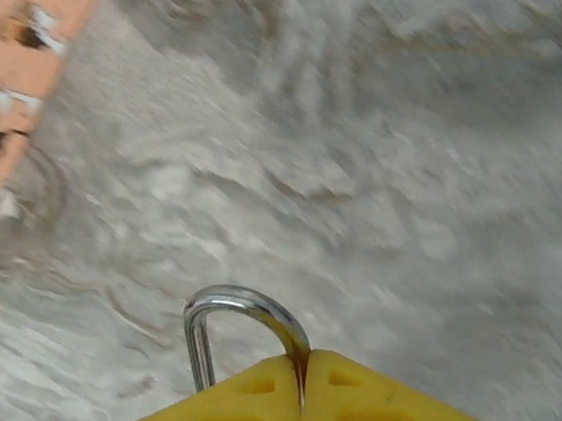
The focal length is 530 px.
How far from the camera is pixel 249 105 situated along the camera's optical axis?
0.220m

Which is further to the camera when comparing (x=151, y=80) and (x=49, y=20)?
(x=49, y=20)

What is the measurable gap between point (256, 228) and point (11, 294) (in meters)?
0.172

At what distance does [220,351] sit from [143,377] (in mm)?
45

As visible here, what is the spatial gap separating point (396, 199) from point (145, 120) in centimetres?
13.5

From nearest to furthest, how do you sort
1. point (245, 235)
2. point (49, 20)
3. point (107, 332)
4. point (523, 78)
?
point (523, 78) < point (245, 235) < point (107, 332) < point (49, 20)

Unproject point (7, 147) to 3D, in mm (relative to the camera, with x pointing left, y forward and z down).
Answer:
(157, 304, -36)

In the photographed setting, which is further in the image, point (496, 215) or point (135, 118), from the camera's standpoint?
point (135, 118)

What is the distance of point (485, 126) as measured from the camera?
6.50 inches

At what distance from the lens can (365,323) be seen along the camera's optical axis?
181 millimetres

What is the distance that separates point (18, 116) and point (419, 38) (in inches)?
9.03

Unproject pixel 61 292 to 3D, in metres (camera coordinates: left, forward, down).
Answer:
(0.113, 0.275, 0.042)

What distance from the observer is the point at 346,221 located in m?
0.189

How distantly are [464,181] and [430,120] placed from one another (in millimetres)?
24

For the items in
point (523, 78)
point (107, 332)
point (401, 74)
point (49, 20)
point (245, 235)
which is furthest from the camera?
point (49, 20)

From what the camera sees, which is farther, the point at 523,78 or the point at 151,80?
the point at 151,80

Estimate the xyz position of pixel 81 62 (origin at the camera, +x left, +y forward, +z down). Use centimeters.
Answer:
(11.0, 29.0, -8.2)

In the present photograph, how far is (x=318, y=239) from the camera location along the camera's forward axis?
19.5 cm

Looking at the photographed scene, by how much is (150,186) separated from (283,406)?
0.618 feet

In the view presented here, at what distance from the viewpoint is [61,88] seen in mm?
298

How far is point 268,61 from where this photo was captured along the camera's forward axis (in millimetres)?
217

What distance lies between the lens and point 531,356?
0.151 m

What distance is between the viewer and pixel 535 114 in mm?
157
